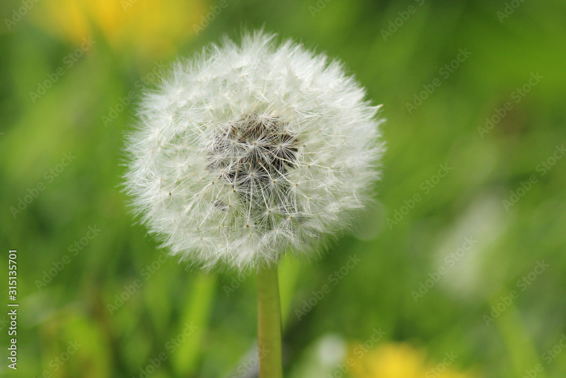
- Determine whether the dandelion seed is positioned farther from the camera than the surface at <436, 243>.
- No
- Judge whether the surface at <181, 211> lies more than 11 centimeters away from the camera.
- Yes
- Give the depth of the surface at <56, 107> relative to the camera. Give it in cm.
- 19.6 centimeters
- What's the distance from my viewpoint to the surface at <331, 194> (cm)?
- 13.6 centimeters
- distance from the surface at <436, 243> to the dandelion seed at <252, 154> (cm)?
- 6.3 centimeters
